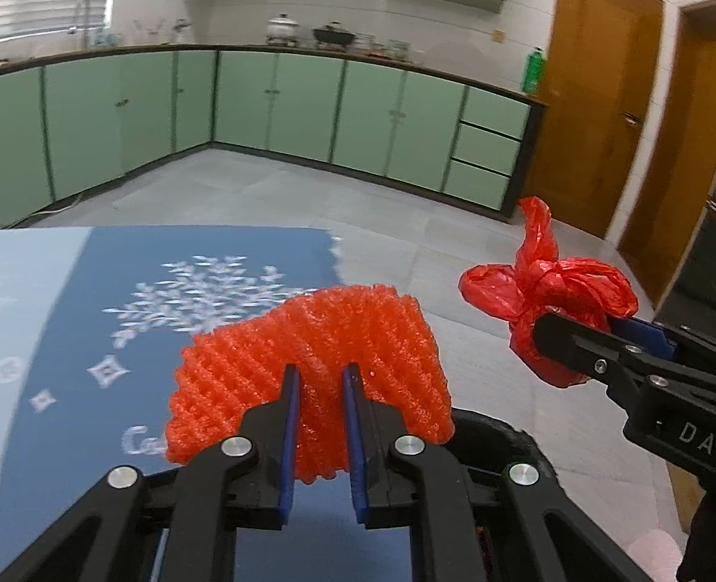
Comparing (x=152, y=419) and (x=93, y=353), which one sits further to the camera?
(x=93, y=353)

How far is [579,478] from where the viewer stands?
2.557 feet

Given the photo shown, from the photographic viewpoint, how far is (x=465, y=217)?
206.8 cm

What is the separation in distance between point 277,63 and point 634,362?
2457 mm

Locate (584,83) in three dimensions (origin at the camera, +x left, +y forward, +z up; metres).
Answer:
(-1.613, 1.945, 1.393)

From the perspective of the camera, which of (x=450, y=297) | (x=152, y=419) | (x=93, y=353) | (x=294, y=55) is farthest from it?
(x=294, y=55)

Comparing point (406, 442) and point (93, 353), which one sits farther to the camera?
point (93, 353)

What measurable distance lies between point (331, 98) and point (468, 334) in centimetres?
163.3

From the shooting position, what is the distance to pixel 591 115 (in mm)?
2045

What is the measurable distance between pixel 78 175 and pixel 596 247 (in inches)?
124.76

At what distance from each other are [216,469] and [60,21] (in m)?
2.523

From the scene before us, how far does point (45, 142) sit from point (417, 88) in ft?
6.399

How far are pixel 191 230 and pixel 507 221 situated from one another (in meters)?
2.055

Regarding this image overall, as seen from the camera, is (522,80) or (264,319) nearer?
(264,319)

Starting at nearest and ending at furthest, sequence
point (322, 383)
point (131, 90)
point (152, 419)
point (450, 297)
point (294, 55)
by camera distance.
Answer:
point (322, 383), point (152, 419), point (450, 297), point (131, 90), point (294, 55)

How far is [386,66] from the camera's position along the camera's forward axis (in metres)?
1.852

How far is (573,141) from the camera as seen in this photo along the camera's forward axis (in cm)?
218.2

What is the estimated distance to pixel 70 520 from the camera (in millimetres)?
43

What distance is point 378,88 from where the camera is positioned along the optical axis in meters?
1.934

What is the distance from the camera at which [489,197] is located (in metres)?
2.084

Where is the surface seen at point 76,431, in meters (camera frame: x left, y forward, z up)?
(0.196, 0.196, -0.103)

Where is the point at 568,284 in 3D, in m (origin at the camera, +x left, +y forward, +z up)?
(-0.091, 0.143, 0.002)

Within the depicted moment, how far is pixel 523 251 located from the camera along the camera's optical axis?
6.52 inches
